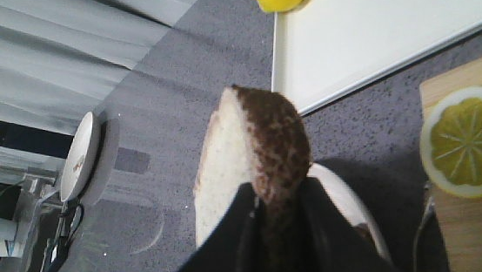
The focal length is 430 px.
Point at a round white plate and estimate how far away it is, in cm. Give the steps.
Pixel: (82, 155)
Edge pixels: (66, 200), (95, 116)
Size in pixels = sqrt((95 - 66)**2 + (200 - 116)**2) = 89 px
Real size ~ 20.3 cm
Distance from the camera = focal length * real size / size in pixels = 430 * 20.3 / 89 = 98.1 cm
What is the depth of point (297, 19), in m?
0.442
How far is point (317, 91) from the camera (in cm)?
37.4
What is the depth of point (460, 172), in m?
0.225
